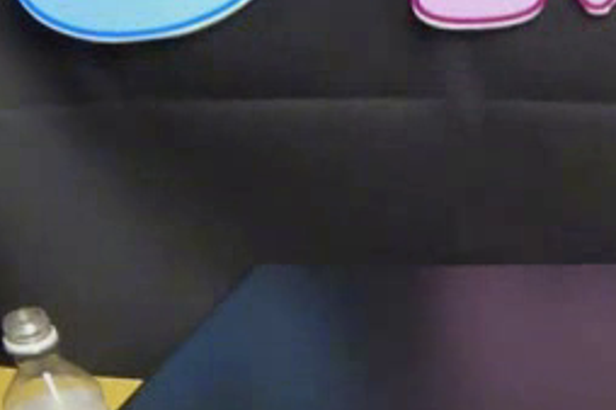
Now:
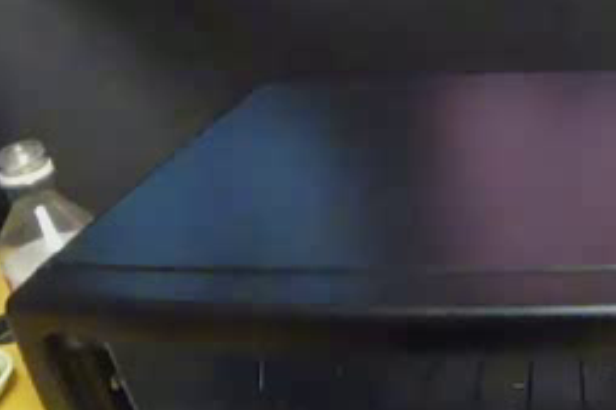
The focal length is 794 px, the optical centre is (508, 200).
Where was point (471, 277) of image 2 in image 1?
out of view
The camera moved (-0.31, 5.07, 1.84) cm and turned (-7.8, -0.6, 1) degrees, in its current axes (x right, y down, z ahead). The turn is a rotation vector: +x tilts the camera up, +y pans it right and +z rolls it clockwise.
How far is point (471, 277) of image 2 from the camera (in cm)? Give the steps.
Same point in image 1: out of view, so can't triangulate
Estimated depth: about 19.3 cm
